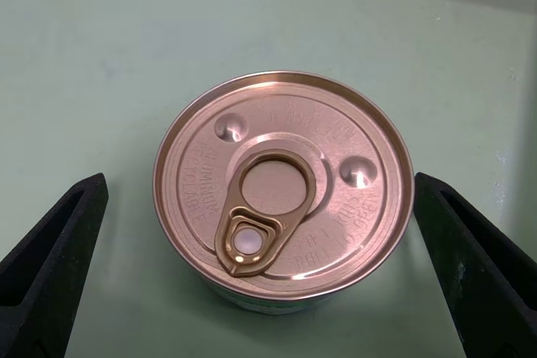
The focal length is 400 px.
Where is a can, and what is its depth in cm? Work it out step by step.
Position in the image: (283, 175)
Opposite edges: (170, 242), (396, 129)
Span in the image = sqrt((396 - 170)^2 + (242 - 129)^2) = 253 px
True span: about 6.5 cm
Depth = focal length * true span / span in the image = 400 * 6.5 / 253 = 10.3 cm
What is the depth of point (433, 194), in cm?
10.3
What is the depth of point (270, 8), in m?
0.177
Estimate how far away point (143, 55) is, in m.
0.171
